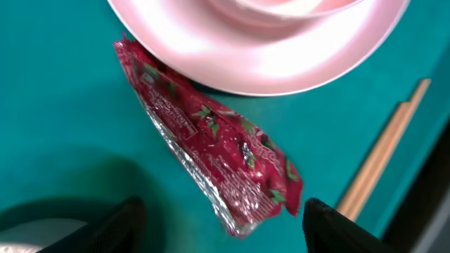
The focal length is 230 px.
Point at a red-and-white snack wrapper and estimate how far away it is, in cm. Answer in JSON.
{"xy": [219, 165], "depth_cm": 12.2}
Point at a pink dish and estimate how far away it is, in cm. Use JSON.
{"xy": [267, 57], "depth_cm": 13.9}
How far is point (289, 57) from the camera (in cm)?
14.1
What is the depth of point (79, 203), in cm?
14.0
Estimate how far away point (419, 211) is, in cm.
14.7
